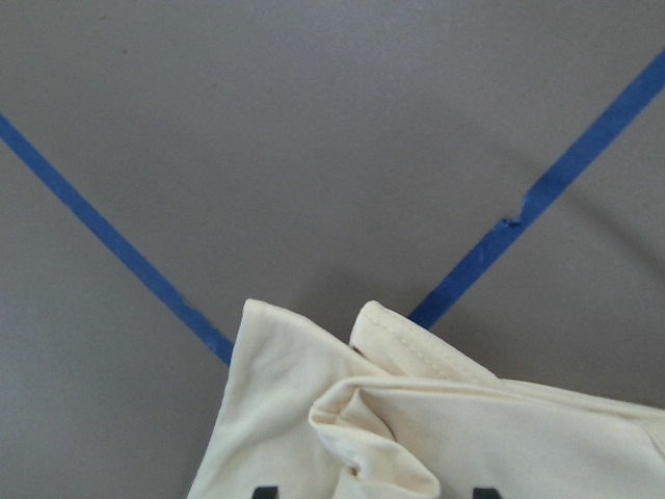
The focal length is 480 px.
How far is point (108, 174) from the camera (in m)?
0.236
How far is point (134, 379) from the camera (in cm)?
23.8
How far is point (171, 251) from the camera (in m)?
0.229
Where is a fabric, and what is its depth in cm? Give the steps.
Location: (387, 416)
Edge pixels: (223, 399), (608, 399)
Size in the image = 608 − 223 = 385 px
Physical size ≈ 15.2 cm
Depth = focal length × physical size / size in the image = 480 × 15.2 / 385 = 19.0 cm
